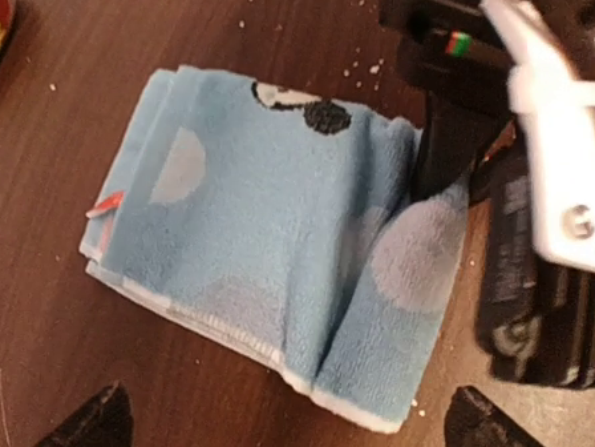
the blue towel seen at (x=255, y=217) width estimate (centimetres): 13
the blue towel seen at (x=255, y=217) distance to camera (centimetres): 21
